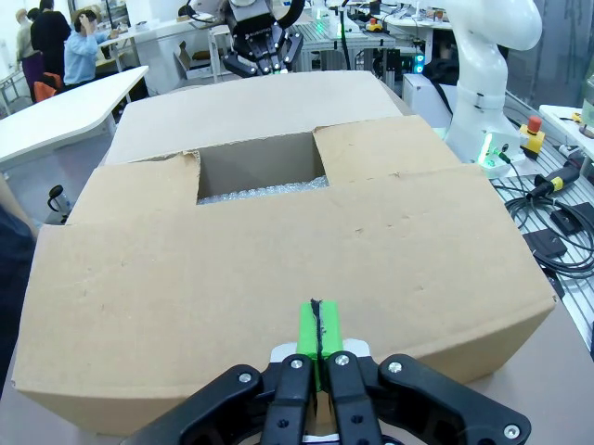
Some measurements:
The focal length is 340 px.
Question: Where along the depth axis is point [548, 111], counting from the camera in inches? A rough figure will do. Return JSON.
Answer: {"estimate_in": 30}

Question: Find the distance between point [43, 419] and the camera. Report lengths in inches. A rough figure will do. Return JSON.
Answer: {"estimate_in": 8}

Question: Depth reading at point [326, 102] in inches? A rough figure will do. Return JSON.
Answer: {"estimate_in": 14}

Question: In this image, which is closer: point [463, 173] or point [263, 42]? Return JSON.
Answer: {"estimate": "point [463, 173]"}

Question: Tell me if point [202, 57] is farther away than point [164, 162]. Return JSON.
Answer: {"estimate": true}

Question: Work out how far point [326, 102] is from point [43, 419]. Report lengths in inches. A rough figure will do. Return JSON.
Answer: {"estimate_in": 18}

